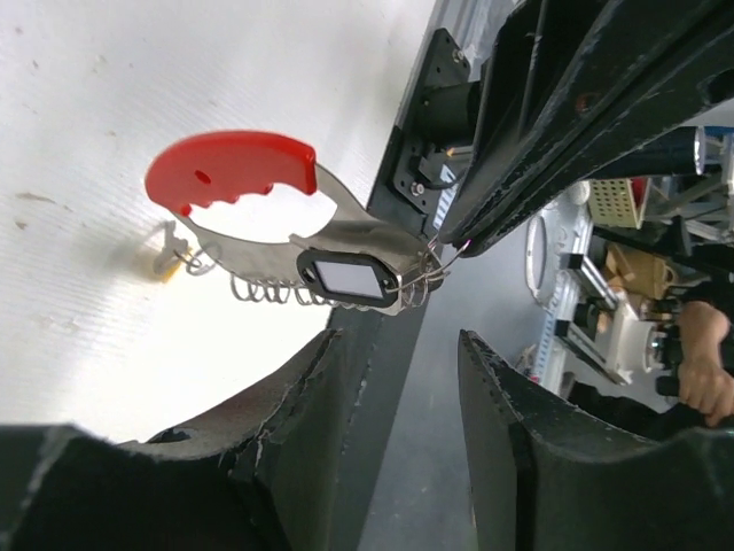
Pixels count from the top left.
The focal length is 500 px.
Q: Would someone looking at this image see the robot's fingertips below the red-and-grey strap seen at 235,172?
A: Yes.
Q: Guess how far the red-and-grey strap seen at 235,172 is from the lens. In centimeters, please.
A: 19.2 cm.
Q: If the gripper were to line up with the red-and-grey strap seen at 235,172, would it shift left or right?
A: Left.
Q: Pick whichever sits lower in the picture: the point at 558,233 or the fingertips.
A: The fingertips.
